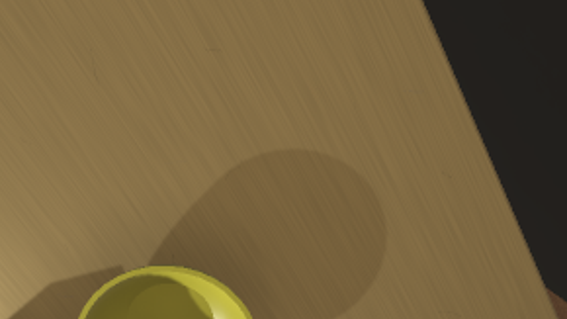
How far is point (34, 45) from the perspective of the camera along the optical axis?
0.781 feet

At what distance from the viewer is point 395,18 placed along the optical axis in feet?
0.861

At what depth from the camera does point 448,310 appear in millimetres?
304

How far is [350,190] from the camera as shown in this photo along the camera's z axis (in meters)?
0.278
